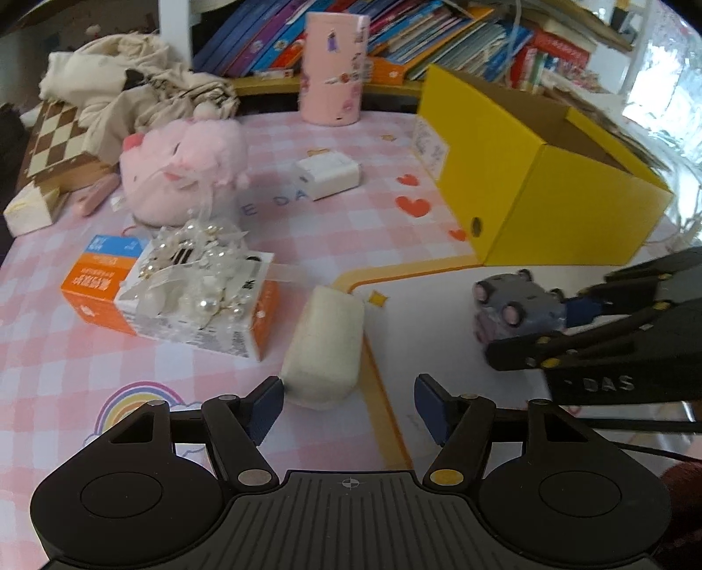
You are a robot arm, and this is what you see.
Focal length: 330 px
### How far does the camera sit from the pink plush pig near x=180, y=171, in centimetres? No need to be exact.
14 cm

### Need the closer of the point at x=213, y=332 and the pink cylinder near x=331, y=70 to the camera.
the point at x=213, y=332

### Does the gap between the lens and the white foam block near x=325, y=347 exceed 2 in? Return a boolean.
true

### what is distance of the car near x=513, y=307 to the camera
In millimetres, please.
165 mm

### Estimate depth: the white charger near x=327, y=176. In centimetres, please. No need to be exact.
27 cm

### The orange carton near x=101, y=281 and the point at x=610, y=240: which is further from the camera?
the point at x=610, y=240

